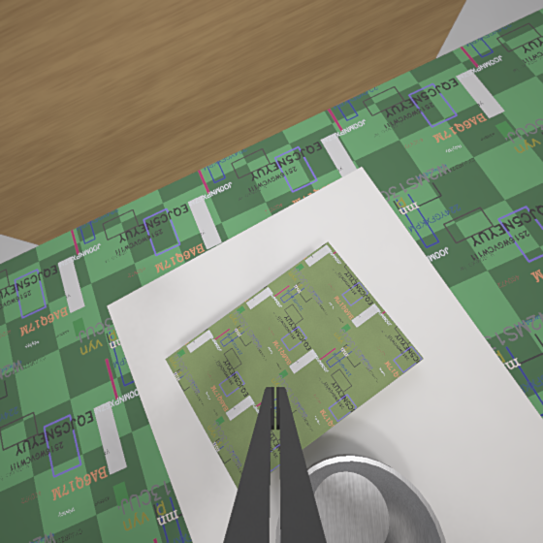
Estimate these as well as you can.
With 5 centimeters more along my pointing direction, would I still be short of the book located at (295, 350)?
A: Yes
B: No

A: Yes

Still short of pixel (415, 204) after the jaws advance 11 centimeters straight ahead?
A: No
B: Yes

B: Yes

After a 2 centimeters push forward along its pointing axis, is the end effector still shy of pixel (188, 486)?
A: No
B: Yes

A: No

Report the distance pixel (179, 422) lies ahead of the fingertips along the gripper's heading.
A: 7.0 centimeters
B: 4.5 centimeters

B: 4.5 centimeters

